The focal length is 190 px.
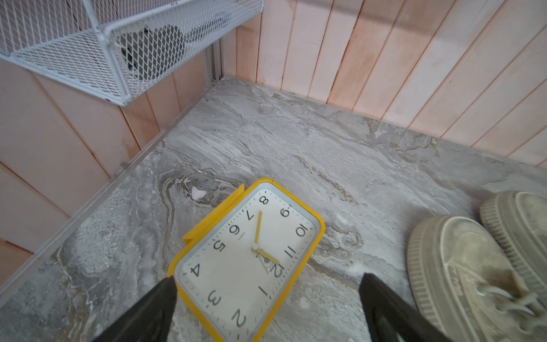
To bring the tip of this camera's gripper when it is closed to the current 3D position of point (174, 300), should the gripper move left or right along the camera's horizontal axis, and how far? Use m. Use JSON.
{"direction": "left", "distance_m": 0.045}

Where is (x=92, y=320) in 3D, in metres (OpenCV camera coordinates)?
(-0.158, 0.122, 0.171)

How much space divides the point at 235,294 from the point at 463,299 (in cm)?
21.1

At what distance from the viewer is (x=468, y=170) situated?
35.7cm

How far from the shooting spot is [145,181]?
0.863 feet

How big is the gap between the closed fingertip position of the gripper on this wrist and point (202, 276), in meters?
0.11

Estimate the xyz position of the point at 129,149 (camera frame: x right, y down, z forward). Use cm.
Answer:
(-21.6, -3.7, 29.7)

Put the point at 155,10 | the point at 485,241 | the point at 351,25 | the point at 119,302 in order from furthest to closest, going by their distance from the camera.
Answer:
the point at 351,25, the point at 485,241, the point at 119,302, the point at 155,10

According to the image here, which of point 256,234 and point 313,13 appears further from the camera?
point 313,13

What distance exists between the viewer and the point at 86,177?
25.3 centimetres

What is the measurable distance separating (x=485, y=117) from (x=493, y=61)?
0.360ft

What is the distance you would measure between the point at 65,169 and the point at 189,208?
156mm

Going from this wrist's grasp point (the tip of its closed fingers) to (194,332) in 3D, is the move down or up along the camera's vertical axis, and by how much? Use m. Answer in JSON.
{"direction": "down", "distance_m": 0.083}

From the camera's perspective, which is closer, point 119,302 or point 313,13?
point 119,302

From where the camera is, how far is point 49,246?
205 millimetres

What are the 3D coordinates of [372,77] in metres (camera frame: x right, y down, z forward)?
(0.215, -0.187, 0.393)

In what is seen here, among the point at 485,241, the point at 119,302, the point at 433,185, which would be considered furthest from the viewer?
the point at 433,185

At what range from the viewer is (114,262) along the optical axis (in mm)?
200

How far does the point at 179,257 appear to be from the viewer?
0.571ft

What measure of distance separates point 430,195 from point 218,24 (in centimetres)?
39.7

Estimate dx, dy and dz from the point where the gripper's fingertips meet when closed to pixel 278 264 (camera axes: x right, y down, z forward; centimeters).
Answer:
(1.0, 3.2, 9.5)

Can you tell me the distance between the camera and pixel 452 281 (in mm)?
189

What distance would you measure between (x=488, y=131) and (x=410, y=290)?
417 millimetres

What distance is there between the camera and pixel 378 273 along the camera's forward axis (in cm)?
22.7

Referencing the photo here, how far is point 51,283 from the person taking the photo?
184 mm

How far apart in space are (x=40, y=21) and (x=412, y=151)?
20.65 inches
